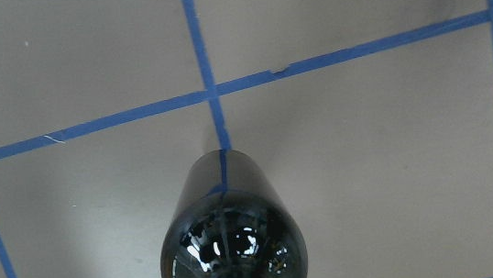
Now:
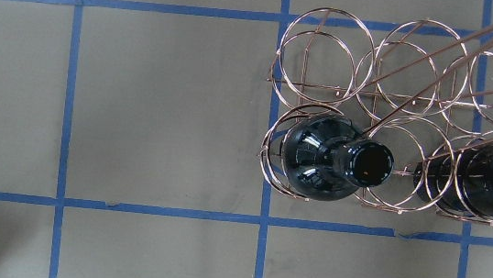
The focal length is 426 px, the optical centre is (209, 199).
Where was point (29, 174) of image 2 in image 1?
[160, 72]
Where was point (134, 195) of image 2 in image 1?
[305, 47]
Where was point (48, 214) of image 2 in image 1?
[202, 114]
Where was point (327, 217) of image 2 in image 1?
out of view
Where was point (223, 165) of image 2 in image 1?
out of view
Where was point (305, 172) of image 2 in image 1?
out of view
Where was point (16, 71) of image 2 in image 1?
out of view
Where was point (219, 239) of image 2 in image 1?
[438, 63]
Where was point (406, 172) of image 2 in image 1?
out of view
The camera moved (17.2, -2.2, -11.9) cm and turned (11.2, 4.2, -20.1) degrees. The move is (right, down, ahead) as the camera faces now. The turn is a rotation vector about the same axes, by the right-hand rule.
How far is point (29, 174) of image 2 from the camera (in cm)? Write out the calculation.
In image 1: (160, 72)
Lens distortion: small
Corrected for the turn = (160, 72) rotated by (-11.2, -4.2, 20.1) degrees = (162, 143)
Parallax in x = 162 - 29 = 133 px
Pixels from centre = 162 - 209 = -47 px
Depth = (focal length × move right - pixels from centre × move ahead) / parallax = (426 × 17.2 - (-47) × (-11.9)) / 133 = (7327.2 - 559.3) / 133 = 6767.9 / 133 = 50.9 cm
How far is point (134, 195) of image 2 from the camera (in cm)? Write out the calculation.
In image 1: (305, 47)
Lens distortion: small
Corrected for the turn = (305, 47) rotated by (-11.2, -4.2, 20.1) degrees = (300, 170)
Parallax in x = 300 - 134 = 166 px
Pixels from centre = 300 - 209 = 91 px
Depth = (focal length × move right - pixels from centre × move ahead) / parallax = (426 × 17.2 - 91 × (-11.9)) / 166 = (7327.2 - (-1082.9)) / 166 = 8410.1 / 166 = 50.7 cm
